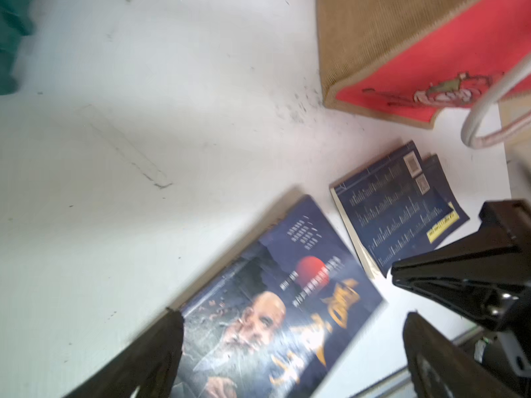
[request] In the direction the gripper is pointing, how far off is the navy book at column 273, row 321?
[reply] Close to 9.5 centimeters.
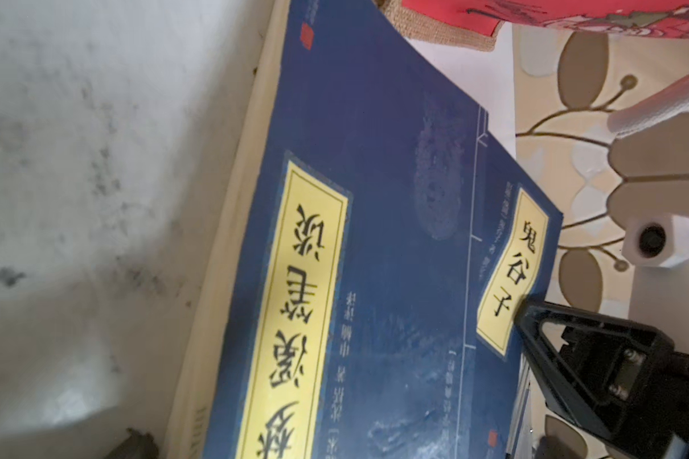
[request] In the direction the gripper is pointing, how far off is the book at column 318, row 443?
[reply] Close to 1.2 centimeters.
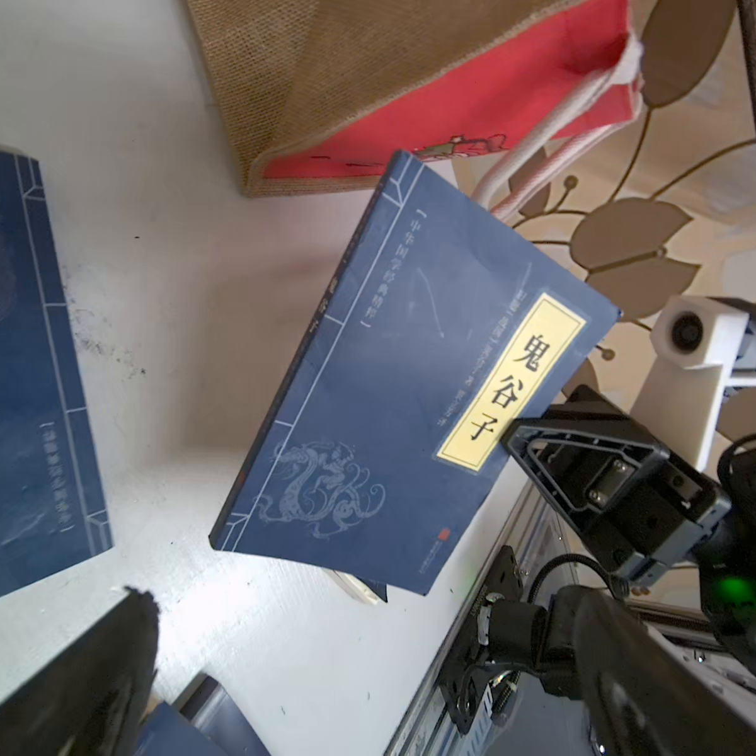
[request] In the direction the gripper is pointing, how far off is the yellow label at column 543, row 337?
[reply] Close to 14.3 centimeters.
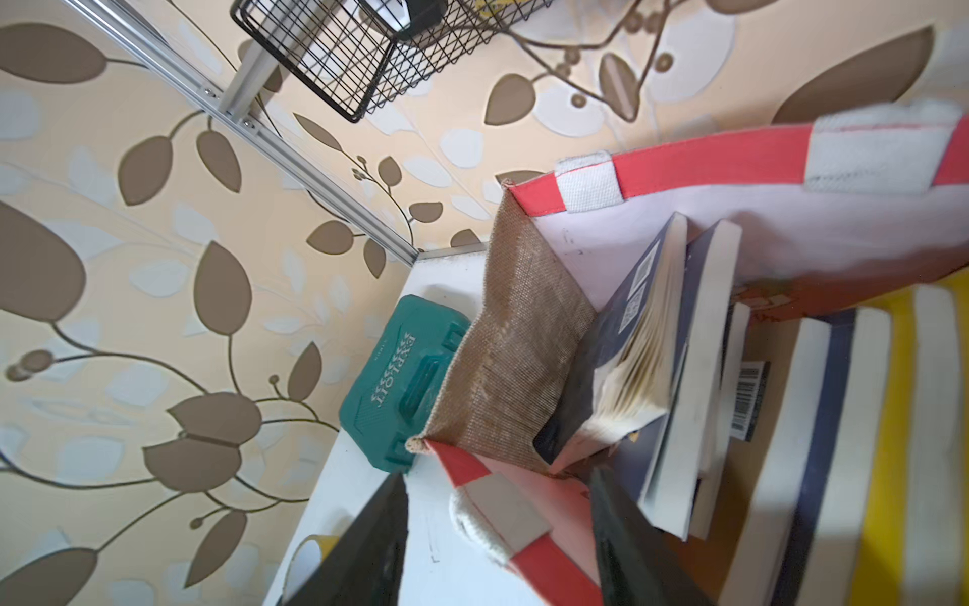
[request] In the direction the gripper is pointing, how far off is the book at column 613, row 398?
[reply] Close to 7.1 centimeters.
